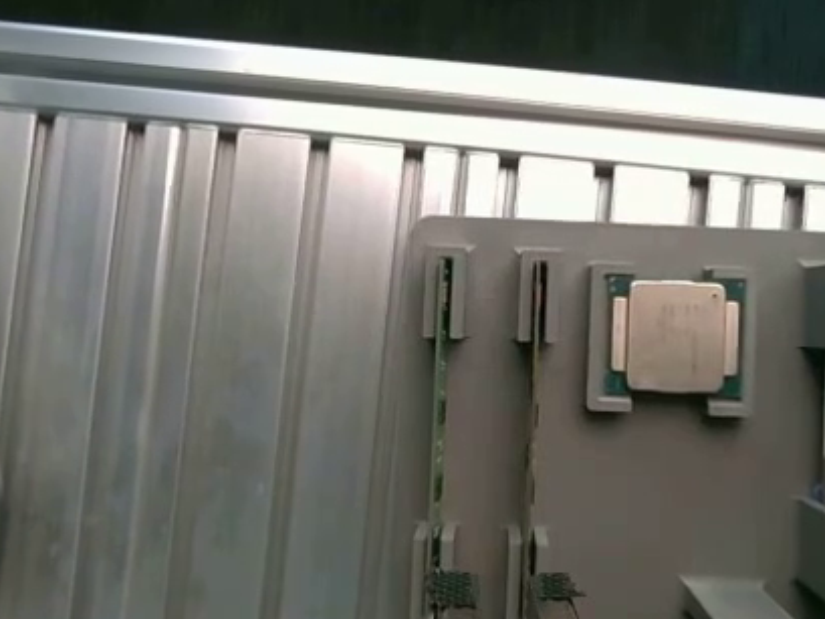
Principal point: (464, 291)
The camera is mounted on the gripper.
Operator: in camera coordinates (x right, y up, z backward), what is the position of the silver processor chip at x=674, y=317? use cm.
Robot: 8.1, -1.0, -30.8
